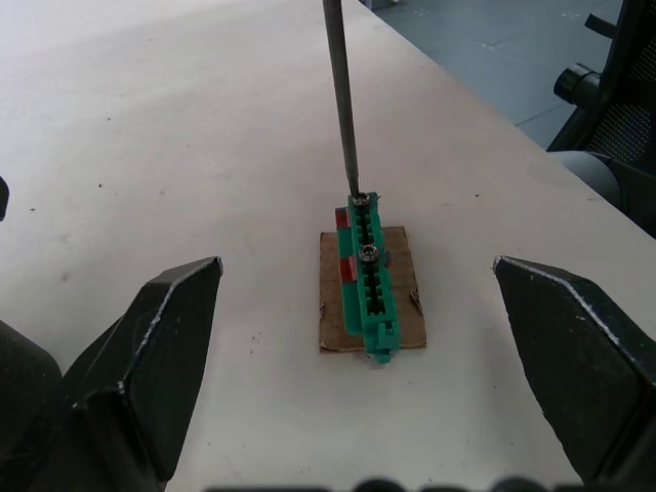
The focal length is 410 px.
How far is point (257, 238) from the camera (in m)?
0.13
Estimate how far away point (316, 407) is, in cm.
9.7
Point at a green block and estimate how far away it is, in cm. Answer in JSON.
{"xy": [367, 297], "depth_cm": 10.0}
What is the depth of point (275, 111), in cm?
18.1
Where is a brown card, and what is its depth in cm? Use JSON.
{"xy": [333, 337], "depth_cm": 10.6}
